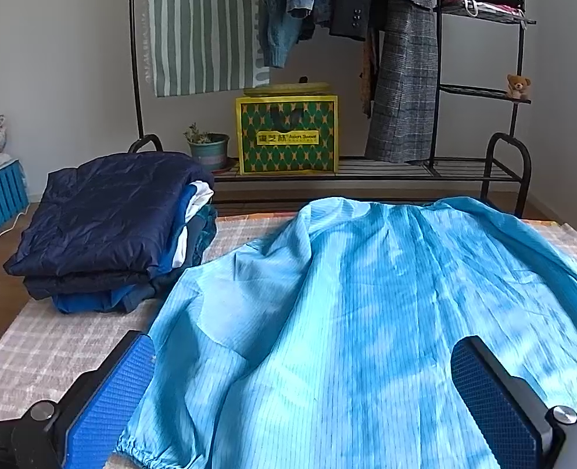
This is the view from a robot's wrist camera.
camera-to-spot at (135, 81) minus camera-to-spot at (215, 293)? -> 75.9 cm
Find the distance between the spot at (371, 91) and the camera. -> 108.4 cm
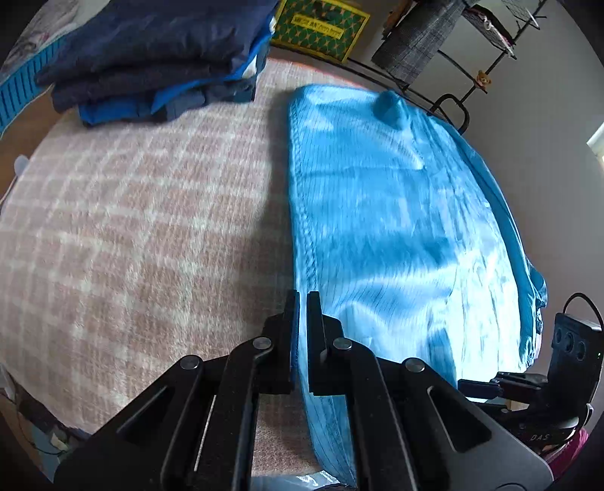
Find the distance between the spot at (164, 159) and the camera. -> 20.4 cm
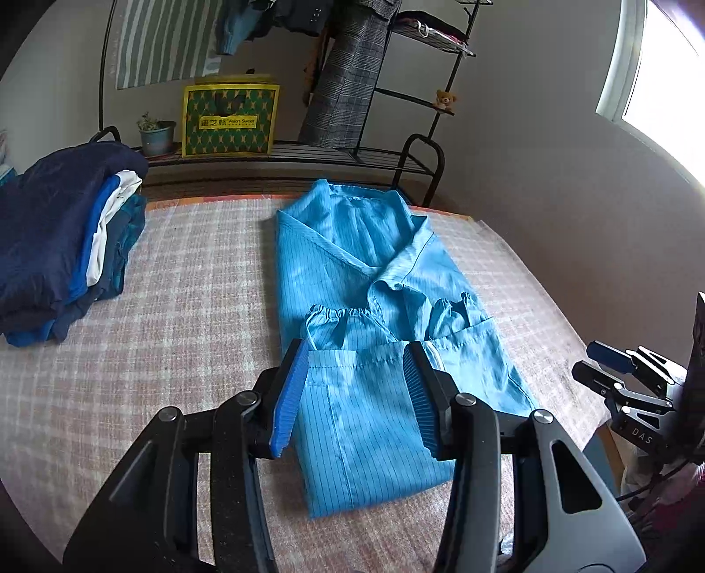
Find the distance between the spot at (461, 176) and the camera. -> 143.0 cm
